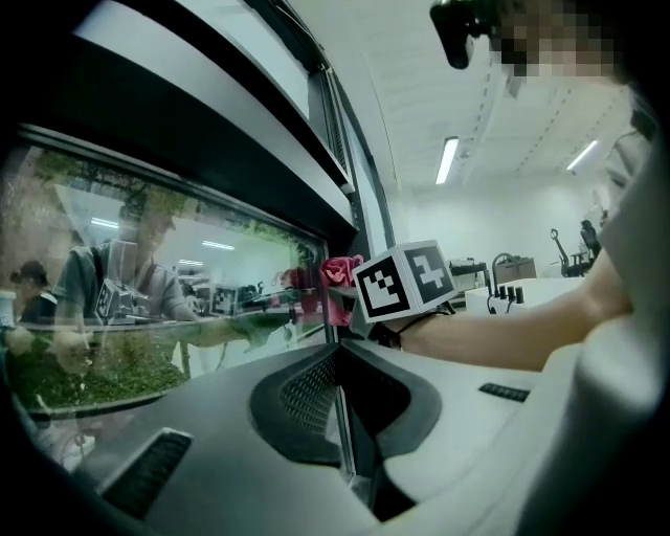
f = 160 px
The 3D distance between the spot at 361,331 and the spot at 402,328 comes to 4.6cm.
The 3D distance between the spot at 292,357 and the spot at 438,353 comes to 13.5cm.
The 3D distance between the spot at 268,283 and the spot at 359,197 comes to 26.4cm.
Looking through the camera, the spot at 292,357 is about 8.0cm away.
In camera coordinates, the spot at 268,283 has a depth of 21.6cm.
